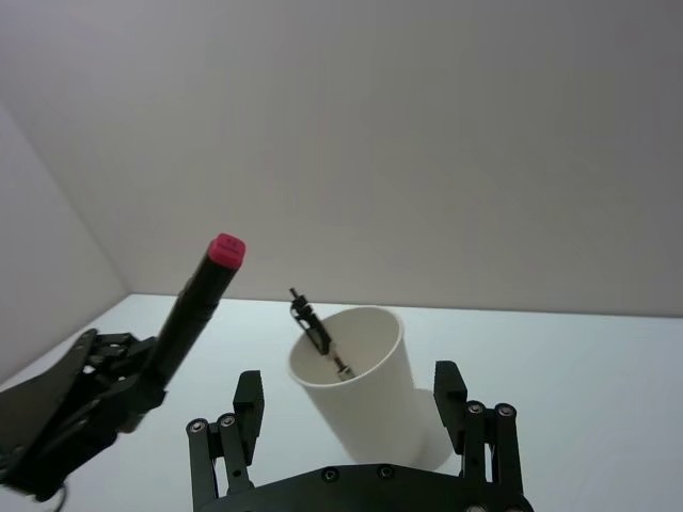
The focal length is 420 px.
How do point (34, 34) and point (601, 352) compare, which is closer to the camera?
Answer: Point (601, 352) is nearer the lens.
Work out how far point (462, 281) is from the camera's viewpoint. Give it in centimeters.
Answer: Its depth is about 45.6 cm.
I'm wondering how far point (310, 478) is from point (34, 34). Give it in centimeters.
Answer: approx 74.4 cm
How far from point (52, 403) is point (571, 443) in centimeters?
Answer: Roughly 33.4 cm in a straight line.
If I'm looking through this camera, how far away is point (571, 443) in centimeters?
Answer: Point (571, 443) sits about 30.4 cm away.
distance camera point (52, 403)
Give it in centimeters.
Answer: That's 21.2 cm.
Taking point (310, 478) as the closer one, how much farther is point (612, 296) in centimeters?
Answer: Close to 26.6 cm.
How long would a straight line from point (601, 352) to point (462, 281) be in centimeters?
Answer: About 14.5 cm.
